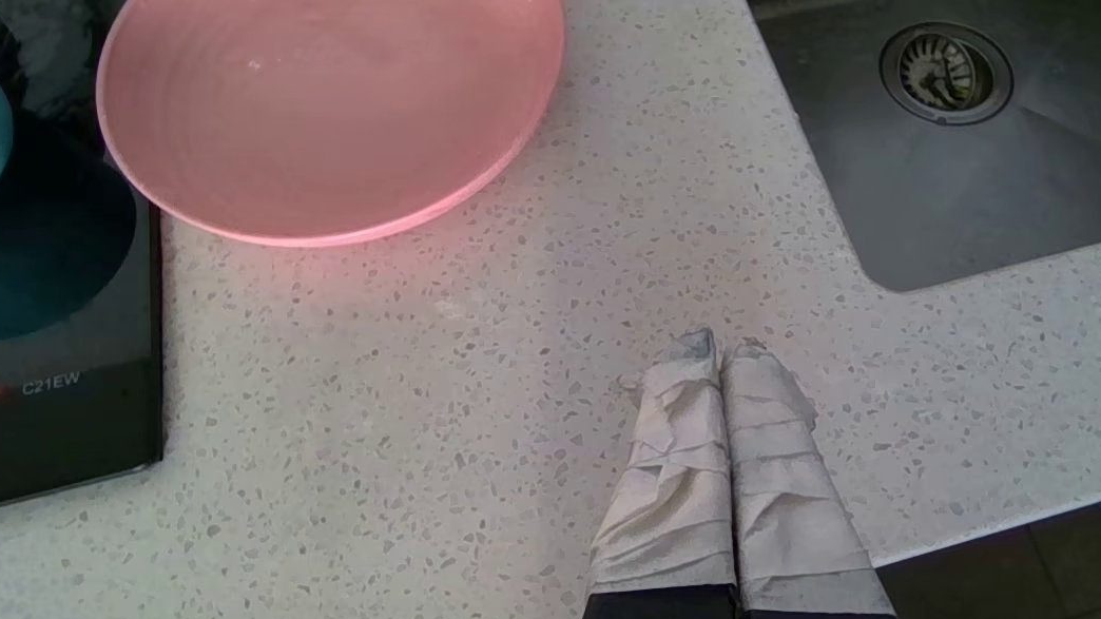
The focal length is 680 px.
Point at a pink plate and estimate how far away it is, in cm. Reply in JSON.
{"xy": [326, 110], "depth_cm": 31.2}
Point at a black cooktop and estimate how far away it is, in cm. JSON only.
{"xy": [62, 423], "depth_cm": 26.9}
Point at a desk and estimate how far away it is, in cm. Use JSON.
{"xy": [443, 444], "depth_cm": 26.8}
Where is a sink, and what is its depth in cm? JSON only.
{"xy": [1023, 148], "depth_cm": 30.7}
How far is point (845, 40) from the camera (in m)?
0.33
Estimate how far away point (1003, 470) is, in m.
0.26
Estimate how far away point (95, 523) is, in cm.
26.0
